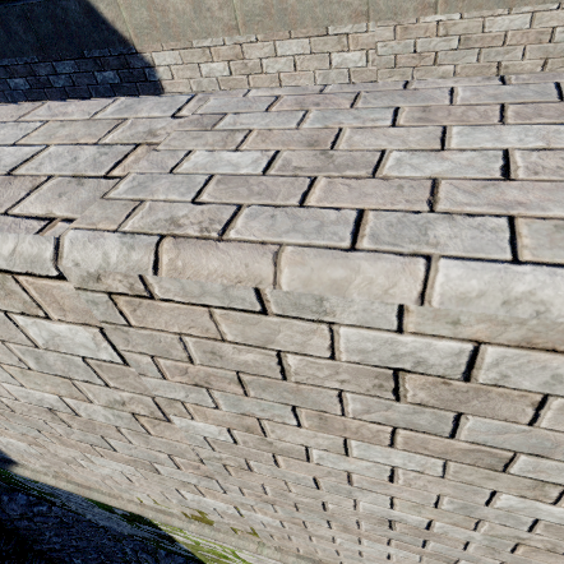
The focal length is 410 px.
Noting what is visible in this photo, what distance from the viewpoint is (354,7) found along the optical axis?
12.8 feet

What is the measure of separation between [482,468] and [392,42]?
4.09 metres

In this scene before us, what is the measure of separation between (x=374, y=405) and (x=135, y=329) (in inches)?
26.0

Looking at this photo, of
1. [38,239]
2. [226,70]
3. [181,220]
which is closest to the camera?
[181,220]

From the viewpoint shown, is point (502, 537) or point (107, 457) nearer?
point (502, 537)

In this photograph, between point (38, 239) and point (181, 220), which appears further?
point (38, 239)

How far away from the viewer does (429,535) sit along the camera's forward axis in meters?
1.53

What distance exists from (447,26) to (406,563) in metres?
4.21

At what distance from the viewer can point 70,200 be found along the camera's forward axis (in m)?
1.15

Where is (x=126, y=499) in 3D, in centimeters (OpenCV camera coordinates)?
(-116, 164, 302)

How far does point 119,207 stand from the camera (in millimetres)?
1061

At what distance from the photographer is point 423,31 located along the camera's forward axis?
3.85 metres

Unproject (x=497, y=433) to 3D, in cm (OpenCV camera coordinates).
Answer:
(50, 35, 91)

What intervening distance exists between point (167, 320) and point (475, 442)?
814 mm

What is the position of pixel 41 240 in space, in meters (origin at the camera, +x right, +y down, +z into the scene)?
(-0.59, -0.10, 1.03)

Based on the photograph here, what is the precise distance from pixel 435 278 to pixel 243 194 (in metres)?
0.51

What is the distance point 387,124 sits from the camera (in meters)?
1.15

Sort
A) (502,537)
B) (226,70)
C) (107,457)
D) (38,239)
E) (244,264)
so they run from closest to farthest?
1. (244,264)
2. (38,239)
3. (502,537)
4. (107,457)
5. (226,70)

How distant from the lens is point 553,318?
0.64 m

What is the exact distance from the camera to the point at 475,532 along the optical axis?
1.36m

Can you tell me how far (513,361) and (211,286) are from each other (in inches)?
24.0

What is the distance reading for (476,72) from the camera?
12.9ft

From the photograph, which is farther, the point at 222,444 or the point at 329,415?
the point at 222,444
